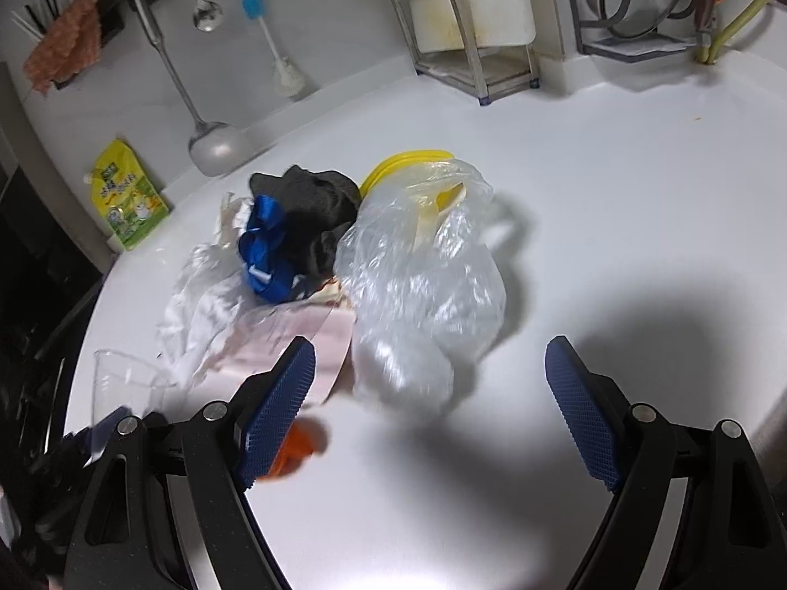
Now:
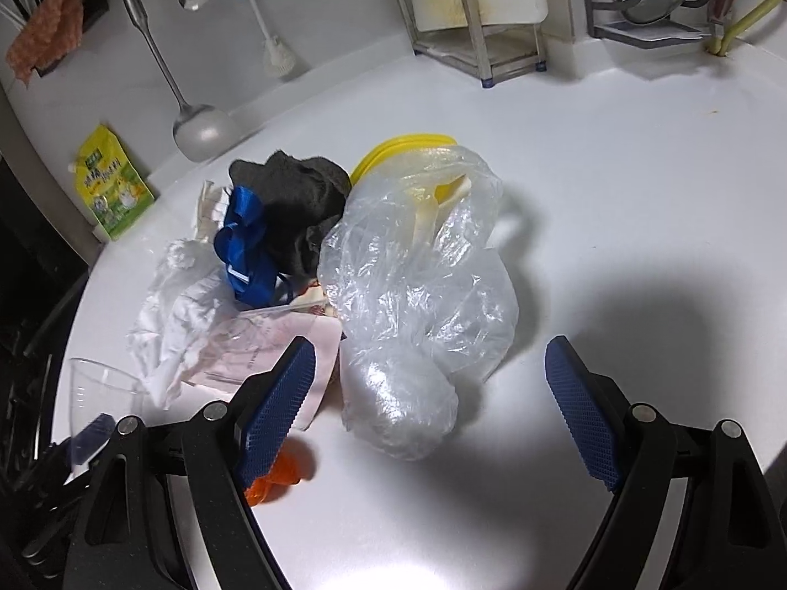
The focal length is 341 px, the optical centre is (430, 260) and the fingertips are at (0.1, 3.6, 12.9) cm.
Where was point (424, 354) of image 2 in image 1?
[424, 331]
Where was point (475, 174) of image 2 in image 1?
[470, 182]
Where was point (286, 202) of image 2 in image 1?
[302, 210]
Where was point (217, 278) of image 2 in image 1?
[239, 278]
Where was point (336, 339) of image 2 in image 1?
[349, 326]
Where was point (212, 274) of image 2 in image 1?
[234, 274]
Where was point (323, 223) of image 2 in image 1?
[336, 229]
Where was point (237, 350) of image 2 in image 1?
[258, 340]
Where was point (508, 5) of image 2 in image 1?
[500, 28]
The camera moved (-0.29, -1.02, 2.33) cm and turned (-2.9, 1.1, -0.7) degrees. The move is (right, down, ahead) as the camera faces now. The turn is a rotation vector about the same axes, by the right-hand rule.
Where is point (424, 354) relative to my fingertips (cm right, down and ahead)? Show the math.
Same point in image 1: (424, 331)
Lens distortion: small
Corrected for the turn = (424, 331) rotated by (2.9, -1.1, 0.7) degrees = (417, 313)
Disparity in y = 313 − 354 = -41 px
Pixels from centre = 313 − 260 = 53 px
Depth = (focal length × move down − pixels from centre × move ahead) / disparity = (341 × (-1.02) − 53 × 2.33) / (-41) = (-347.82 − 123.49) / (-41) = -471.31 / (-41) = 11.5 cm
Right of the camera = (x − centre x) × depth / focal length = (424 − 430) × 11.5 / 341 = -0.2 cm
Down from the camera = (y − centre y) × depth / focal length = (354 − 260) × 11.5 / 341 = 3.2 cm
Offset = (right, down, depth) − fingertips = (-0.2, 3.2, 11.5) − (0.1, 3.6, 12.9) = (-0.3, -0.4, -1.4) cm
Between the fingers? yes
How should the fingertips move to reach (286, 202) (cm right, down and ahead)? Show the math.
Same point in image 1: (302, 210)
Lens distortion: too large to triangulate
Estimated depth ≈ 18.8 cm
Right of the camera ≈ -8.6 cm
Down from the camera ≈ -3.4 cm
Offset = (right, down, depth) − fingertips = (-8.6, -3.4, 18.8) − (0.1, 3.6, 12.9) = (-8.7, -7.0, 5.9) cm
Between the fingers? no
